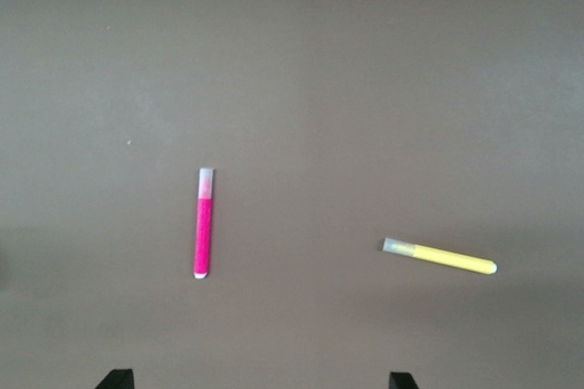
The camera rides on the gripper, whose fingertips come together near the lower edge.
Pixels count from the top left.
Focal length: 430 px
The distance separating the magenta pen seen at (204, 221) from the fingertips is 0.370 meters.
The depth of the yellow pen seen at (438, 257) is 0.504 meters.
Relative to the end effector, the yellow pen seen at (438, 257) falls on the right.
